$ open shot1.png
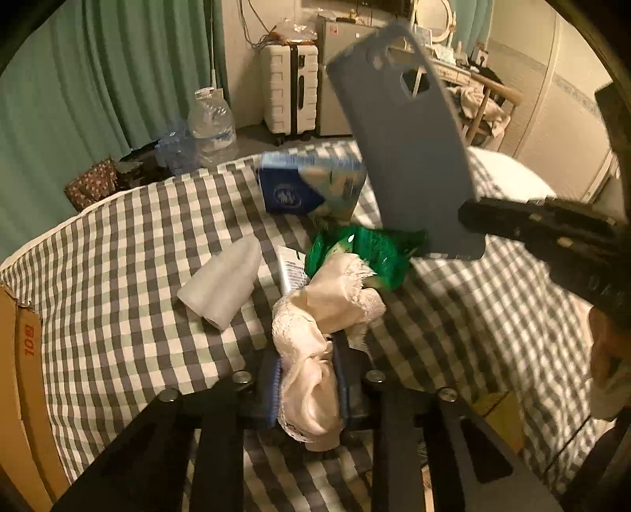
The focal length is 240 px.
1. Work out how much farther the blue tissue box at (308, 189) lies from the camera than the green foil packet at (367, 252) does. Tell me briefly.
Estimated 25 millimeters.
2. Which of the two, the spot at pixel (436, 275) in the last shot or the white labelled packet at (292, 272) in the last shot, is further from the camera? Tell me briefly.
The spot at pixel (436, 275) in the last shot.
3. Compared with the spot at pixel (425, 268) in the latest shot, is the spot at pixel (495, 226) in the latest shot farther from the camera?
No.
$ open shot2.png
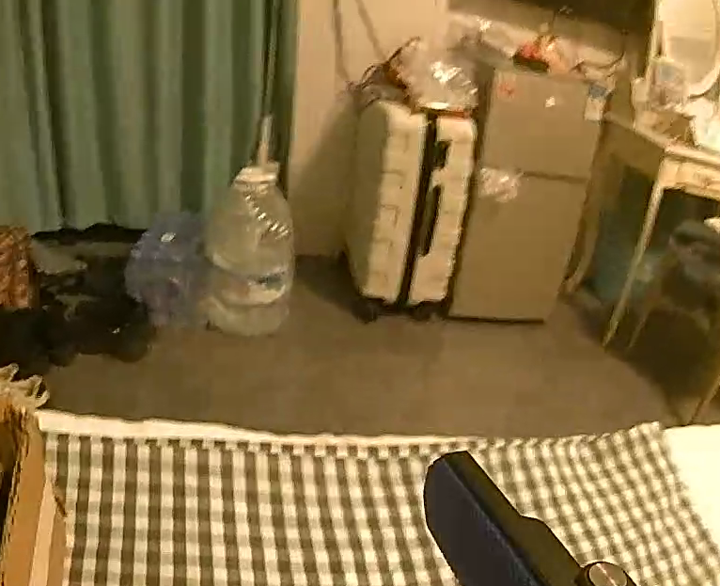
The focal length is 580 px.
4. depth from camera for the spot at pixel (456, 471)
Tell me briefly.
Looks like 104 millimeters.
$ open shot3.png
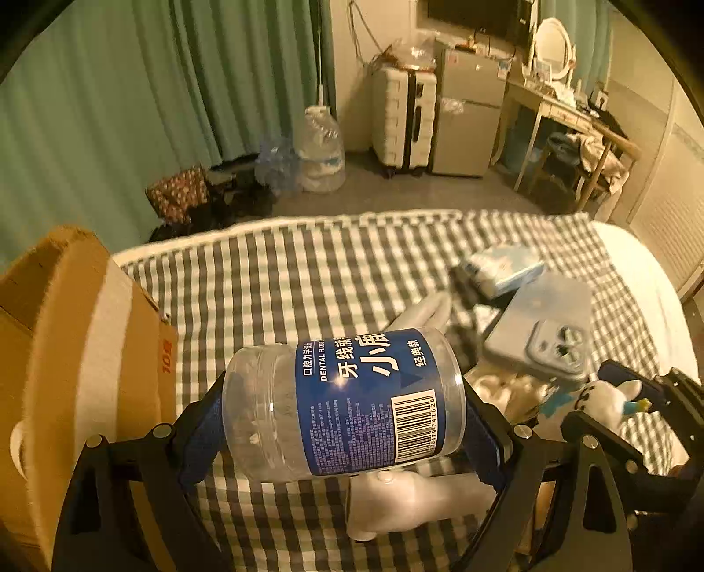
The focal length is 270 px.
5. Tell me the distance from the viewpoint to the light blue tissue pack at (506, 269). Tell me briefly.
The light blue tissue pack at (506, 269) sits about 201 millimeters away.
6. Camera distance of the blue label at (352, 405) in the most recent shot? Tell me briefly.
83 millimeters, roughly.
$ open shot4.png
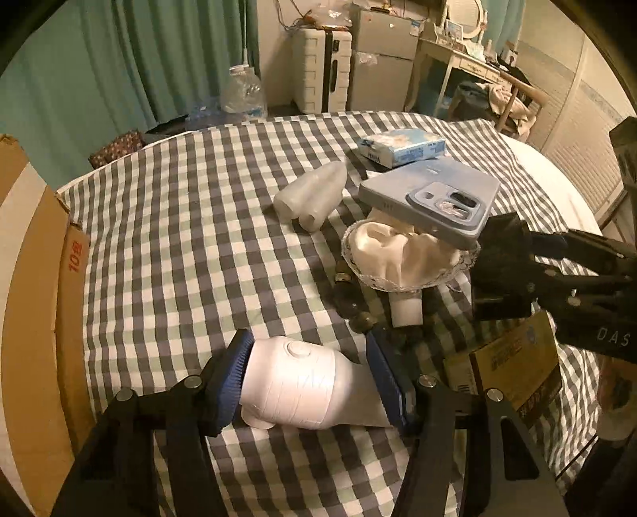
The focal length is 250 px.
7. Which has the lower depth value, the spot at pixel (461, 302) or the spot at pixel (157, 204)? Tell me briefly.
It looks like the spot at pixel (461, 302) is nearer.
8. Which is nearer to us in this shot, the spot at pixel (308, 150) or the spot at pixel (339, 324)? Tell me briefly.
That's the spot at pixel (339, 324).
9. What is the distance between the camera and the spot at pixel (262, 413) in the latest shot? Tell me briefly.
Roughly 90 millimeters.
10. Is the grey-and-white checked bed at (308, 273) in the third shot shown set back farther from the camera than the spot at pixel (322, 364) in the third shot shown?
Yes.
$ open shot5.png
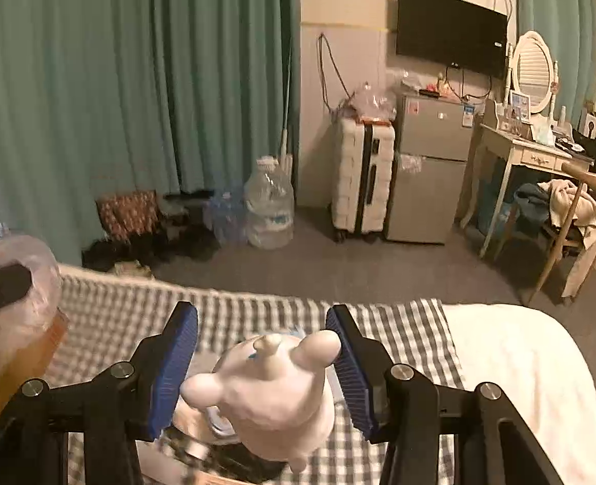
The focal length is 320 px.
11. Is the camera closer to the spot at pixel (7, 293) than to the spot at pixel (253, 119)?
Yes.
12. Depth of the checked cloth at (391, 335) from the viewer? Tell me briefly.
It's 403 millimeters away.
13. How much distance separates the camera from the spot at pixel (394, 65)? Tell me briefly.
The spot at pixel (394, 65) sits about 1494 millimeters away.
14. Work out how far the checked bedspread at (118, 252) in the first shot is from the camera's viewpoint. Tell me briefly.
It's roughly 158 millimeters from the lens.
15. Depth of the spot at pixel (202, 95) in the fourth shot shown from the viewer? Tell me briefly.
I'd say 1265 millimeters.
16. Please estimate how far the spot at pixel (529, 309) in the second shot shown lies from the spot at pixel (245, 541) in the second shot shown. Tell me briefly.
Roughly 1584 millimeters in a straight line.
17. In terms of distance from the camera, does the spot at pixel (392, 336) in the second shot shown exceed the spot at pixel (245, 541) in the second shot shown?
Yes.
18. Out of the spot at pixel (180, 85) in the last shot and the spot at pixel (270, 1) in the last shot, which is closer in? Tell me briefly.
It looks like the spot at pixel (270, 1) in the last shot is nearer.
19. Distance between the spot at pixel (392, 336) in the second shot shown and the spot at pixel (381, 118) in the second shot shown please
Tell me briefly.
It comes to 608 millimeters.
